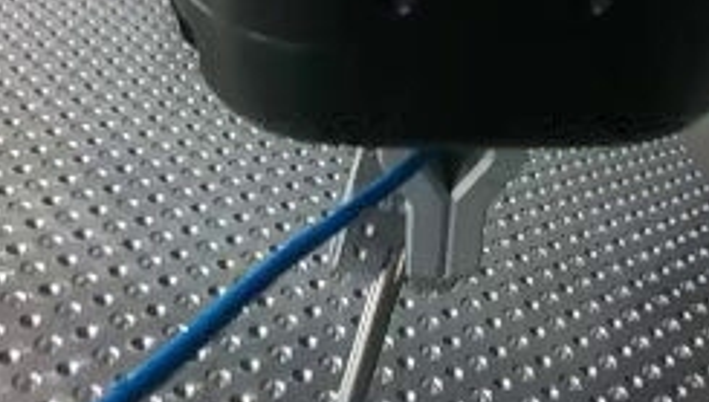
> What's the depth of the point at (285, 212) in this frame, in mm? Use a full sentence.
The depth of the point at (285, 212) is 423 mm.
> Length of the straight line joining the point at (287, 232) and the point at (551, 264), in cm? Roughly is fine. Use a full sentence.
A straight line from the point at (287, 232) to the point at (551, 264) would be 13 cm long.
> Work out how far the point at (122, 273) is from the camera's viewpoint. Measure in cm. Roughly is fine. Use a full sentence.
The point at (122, 273) has a depth from the camera of 36 cm.
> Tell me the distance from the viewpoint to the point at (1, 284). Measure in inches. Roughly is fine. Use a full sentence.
From where the picture was taken, the point at (1, 284) is about 13 in away.
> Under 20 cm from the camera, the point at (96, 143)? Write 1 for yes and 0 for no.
0
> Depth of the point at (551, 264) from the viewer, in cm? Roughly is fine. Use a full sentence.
The point at (551, 264) sits 44 cm from the camera.
